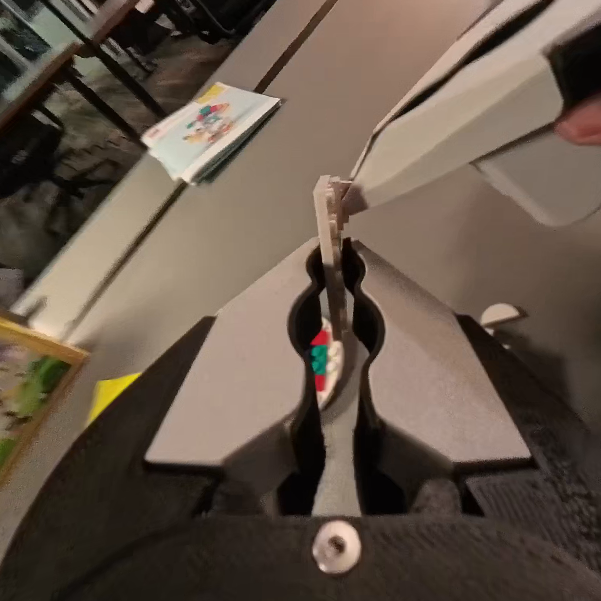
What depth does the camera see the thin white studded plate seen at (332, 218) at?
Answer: roughly 0.112 m
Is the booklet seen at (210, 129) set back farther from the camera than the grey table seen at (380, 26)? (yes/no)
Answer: yes
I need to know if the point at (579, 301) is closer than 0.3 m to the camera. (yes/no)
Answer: yes
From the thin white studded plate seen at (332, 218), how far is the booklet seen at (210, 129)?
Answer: roughly 0.377 m
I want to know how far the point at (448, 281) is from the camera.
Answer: roughly 0.193 m
